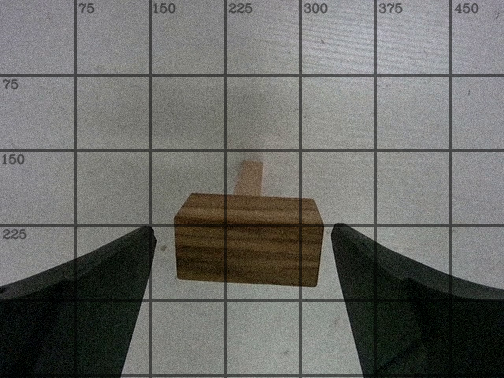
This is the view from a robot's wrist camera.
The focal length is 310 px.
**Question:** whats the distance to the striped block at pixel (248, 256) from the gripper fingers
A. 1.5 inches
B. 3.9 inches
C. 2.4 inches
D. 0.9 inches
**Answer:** D

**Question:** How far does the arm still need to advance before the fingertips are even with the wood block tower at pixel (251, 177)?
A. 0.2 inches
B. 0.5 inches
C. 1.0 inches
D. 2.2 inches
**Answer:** D

